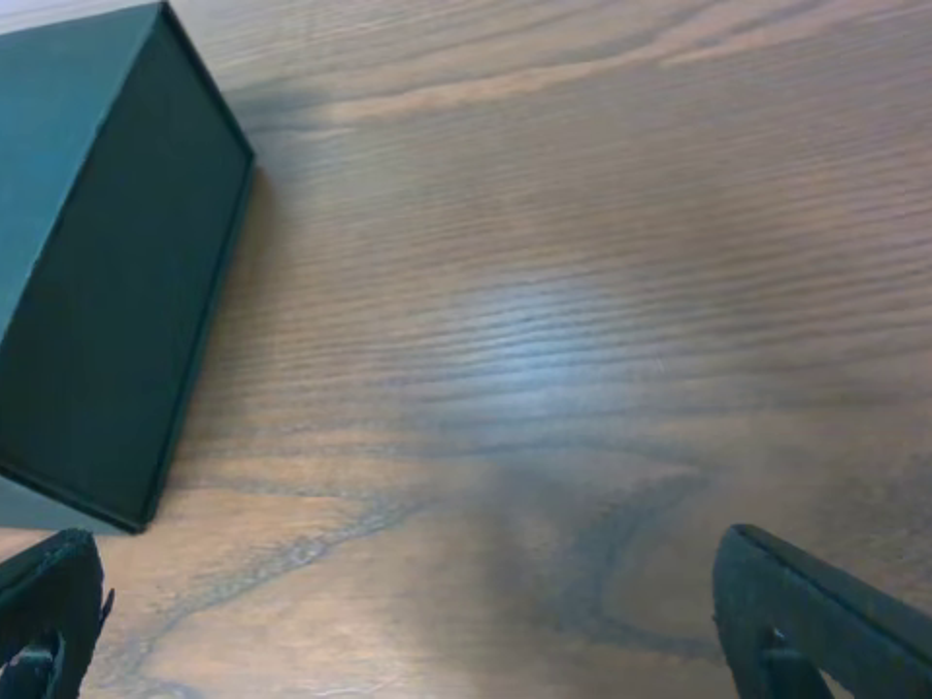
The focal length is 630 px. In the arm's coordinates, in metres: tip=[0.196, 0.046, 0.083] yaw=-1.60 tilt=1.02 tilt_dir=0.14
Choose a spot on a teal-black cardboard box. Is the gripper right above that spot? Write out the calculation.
Teal-black cardboard box: at (18, 166)
Going straight down, the gripper lands at: (489, 653)
Offset right in the image ≈ -0.130 m
Offset up in the image ≈ 0.135 m
Image right, in the arm's axes = (cos(yaw), sin(yaw)) = (cos(-1.60), sin(-1.60)) = (-0.029, -1.000)
Image up, in the arm's axes = (-sin(yaw), cos(yaw)) = (1.000, -0.029)
Move = offset right · image right + offset up · image up = -0.130 · (-0.029, -1.000) + 0.135 · (1.000, -0.029) = (0.139, 0.126) m
New position = tip + move = (0.196, 0.046) + (0.139, 0.126) = (0.335, 0.172) m
Length of the move = √(0.139² + 0.126²) = 0.188 m
Lined up (within 0.02 m)? 0.188 ≥ 0.02, so no
